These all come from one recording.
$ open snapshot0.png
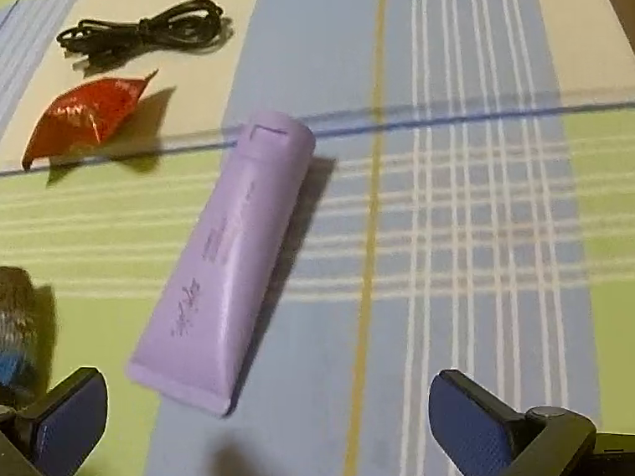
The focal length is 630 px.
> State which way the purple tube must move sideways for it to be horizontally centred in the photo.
Right
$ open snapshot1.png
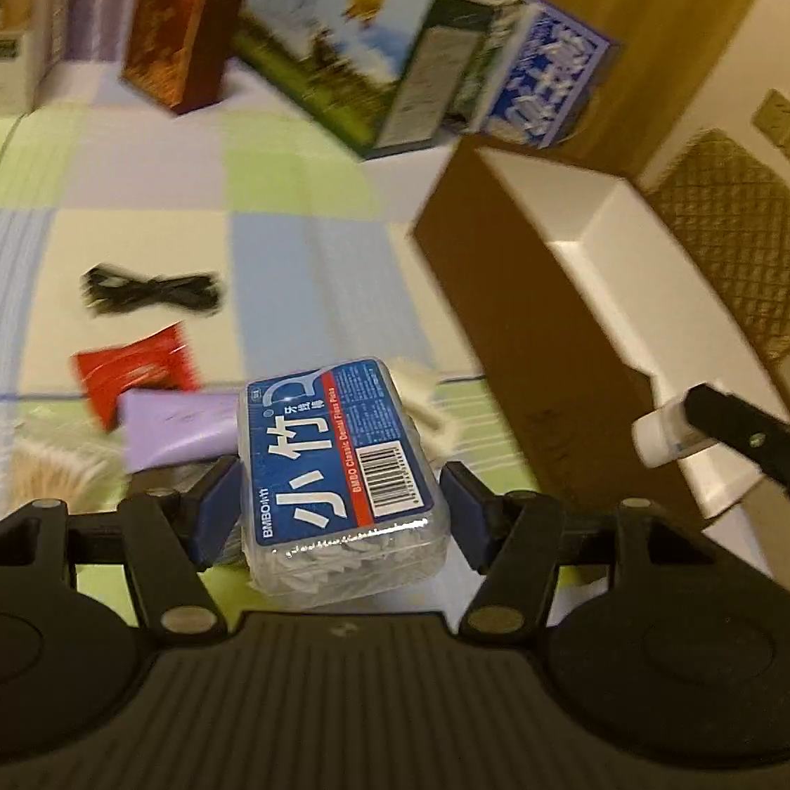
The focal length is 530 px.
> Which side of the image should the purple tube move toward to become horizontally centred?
Right
